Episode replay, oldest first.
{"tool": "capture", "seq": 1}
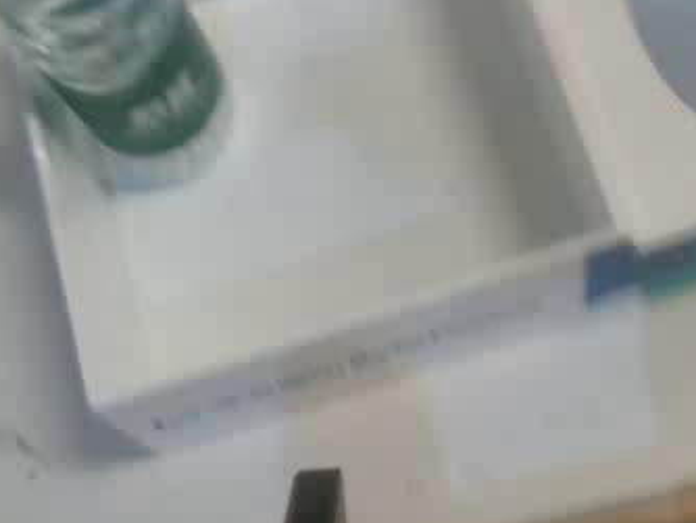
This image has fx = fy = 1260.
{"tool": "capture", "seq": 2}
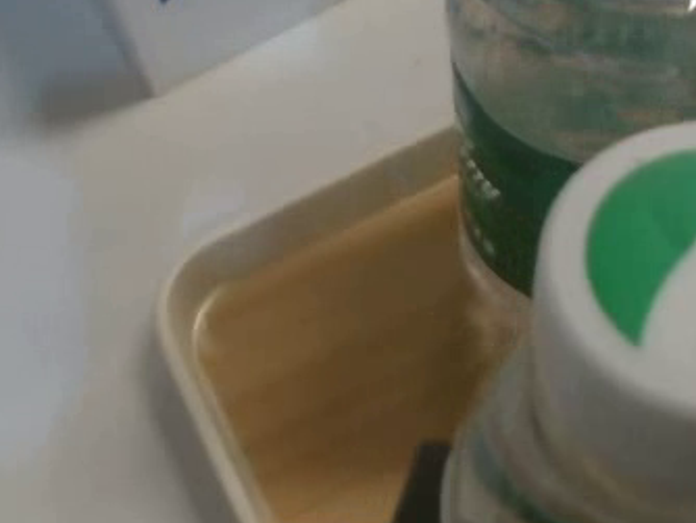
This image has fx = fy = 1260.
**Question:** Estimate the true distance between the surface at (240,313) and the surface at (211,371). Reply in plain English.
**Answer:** The estimated distance from the surface at (211,371) to the surface at (240,313) is 0.017 metres.

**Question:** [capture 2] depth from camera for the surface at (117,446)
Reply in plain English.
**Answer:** The surface at (117,446) sits 0.302 metres from the camera.

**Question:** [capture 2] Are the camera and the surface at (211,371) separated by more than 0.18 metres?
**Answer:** yes

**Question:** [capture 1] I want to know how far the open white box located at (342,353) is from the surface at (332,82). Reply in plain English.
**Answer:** distance from the open white box located at (342,353) to the surface at (332,82) is roughly 0.147 metres

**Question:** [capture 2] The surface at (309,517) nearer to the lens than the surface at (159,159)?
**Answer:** yes

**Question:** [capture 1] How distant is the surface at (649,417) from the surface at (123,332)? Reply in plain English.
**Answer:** The surface at (123,332) and the surface at (649,417) sit about 0.204 metres from each other.

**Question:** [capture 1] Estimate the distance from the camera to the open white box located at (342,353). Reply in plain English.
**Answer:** Along the camera's viewing axis, the open white box located at (342,353) is 0.445 metres out.

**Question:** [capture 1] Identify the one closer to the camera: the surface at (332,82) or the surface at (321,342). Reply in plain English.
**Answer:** Comparing the surface at (332,82) and the surface at (321,342), the smaller distance from the camera belongs to the surface at (321,342).

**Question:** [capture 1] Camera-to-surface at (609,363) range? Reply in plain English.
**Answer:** The distance from the camera to the surface at (609,363) is 0.487 metres.

